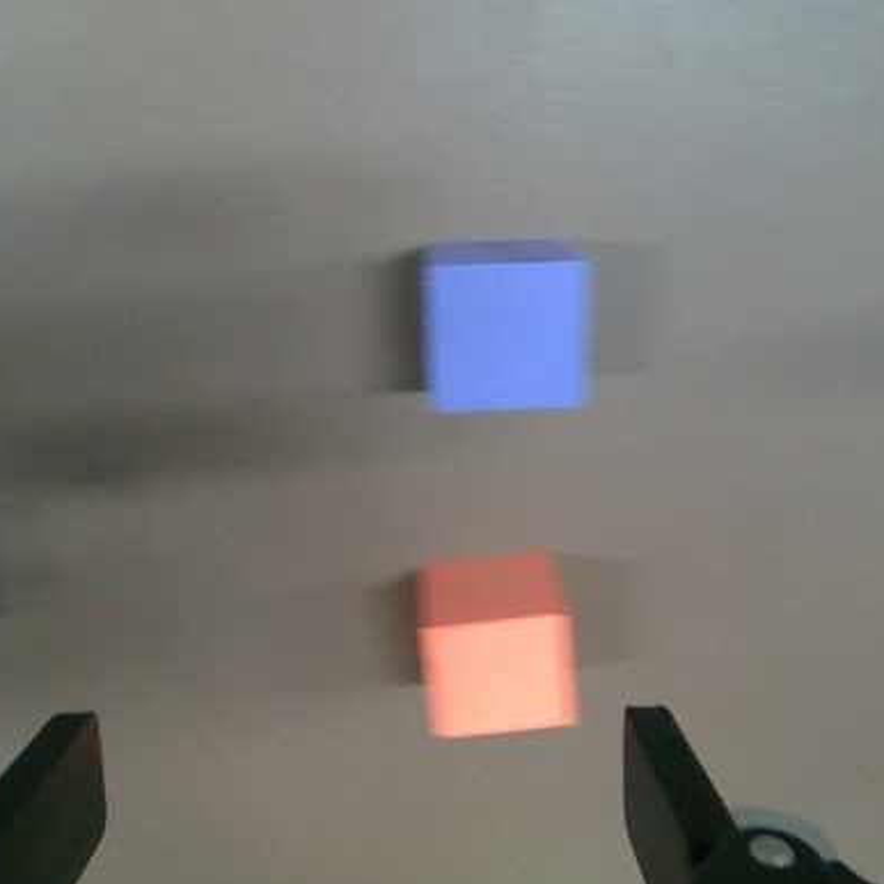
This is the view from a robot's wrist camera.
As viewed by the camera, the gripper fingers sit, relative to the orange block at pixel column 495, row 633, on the left.
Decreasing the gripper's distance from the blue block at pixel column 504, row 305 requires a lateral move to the right.
